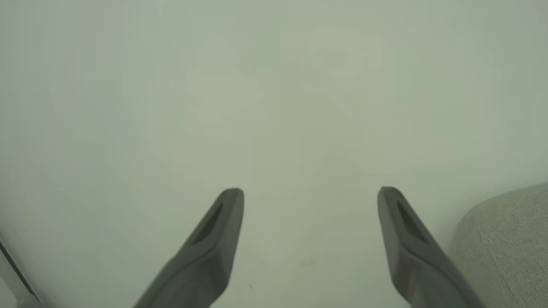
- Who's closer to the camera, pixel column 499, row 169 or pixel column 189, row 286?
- pixel column 189, row 286
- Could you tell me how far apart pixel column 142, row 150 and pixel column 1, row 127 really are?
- 11 inches
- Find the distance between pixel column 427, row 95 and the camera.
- 19 inches
